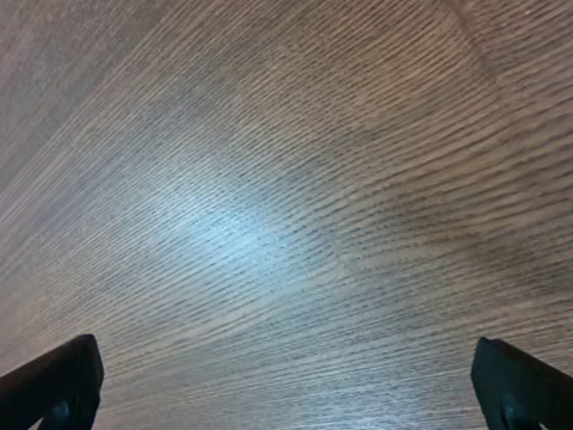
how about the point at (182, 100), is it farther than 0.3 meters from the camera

Nope

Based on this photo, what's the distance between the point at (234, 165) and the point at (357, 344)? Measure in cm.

9.7 centimeters

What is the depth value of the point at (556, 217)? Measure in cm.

12.2 centimeters

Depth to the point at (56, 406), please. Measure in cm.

7.8 centimeters

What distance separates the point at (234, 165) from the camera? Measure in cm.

18.1 centimeters

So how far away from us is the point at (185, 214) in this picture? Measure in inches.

7.9 inches

